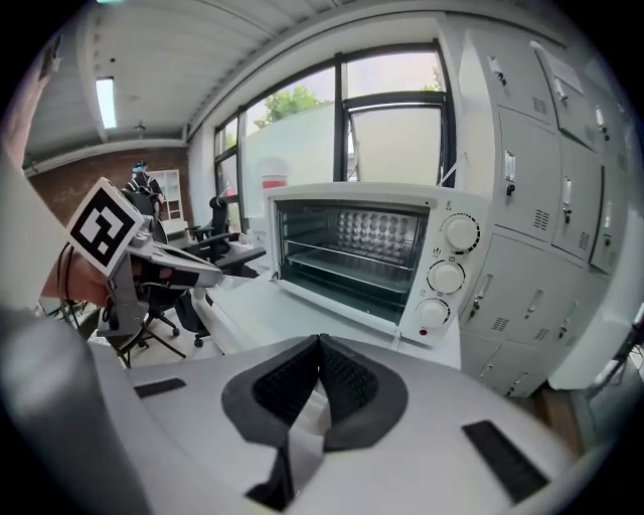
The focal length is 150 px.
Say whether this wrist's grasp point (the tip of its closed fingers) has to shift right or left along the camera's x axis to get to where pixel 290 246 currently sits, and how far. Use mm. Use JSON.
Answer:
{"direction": "left", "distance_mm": 79}

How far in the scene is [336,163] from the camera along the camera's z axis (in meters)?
1.19

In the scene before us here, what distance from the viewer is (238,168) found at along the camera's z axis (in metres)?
1.91

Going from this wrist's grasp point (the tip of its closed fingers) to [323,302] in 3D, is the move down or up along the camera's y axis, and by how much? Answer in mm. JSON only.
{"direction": "down", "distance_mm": 40}

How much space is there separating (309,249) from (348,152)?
1.23 metres

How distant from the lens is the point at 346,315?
300 millimetres

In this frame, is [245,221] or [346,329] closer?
[346,329]

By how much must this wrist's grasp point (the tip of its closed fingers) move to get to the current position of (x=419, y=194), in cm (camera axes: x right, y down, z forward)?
(13.5, -14.0, 6.4)

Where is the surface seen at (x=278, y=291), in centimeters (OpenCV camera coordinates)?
(-12.6, 8.9, 42.7)

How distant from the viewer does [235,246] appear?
6.663 ft

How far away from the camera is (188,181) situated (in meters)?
2.45

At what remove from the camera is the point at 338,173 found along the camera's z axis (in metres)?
1.21

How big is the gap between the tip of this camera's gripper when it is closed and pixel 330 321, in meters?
0.23

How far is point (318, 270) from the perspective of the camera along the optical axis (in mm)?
423

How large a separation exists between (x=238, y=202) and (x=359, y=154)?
6.168ft

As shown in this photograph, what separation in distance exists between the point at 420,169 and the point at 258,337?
4.961 feet

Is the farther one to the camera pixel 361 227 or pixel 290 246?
pixel 361 227

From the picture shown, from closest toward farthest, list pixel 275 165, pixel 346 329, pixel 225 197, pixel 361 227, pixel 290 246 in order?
pixel 346 329 → pixel 290 246 → pixel 361 227 → pixel 275 165 → pixel 225 197

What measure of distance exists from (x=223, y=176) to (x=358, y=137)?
241.9 centimetres

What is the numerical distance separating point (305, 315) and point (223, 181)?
10.065 feet

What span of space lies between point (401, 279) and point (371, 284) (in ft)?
0.28

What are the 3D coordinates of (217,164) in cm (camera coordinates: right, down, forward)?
(-192.7, -178.9, 221.3)

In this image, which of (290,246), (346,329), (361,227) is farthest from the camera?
(361,227)

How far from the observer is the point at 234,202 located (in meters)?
2.26

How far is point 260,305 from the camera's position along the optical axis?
36.6 cm

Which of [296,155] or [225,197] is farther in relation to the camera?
[225,197]

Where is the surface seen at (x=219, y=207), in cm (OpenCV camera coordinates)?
(-133.8, -69.7, 171.9)
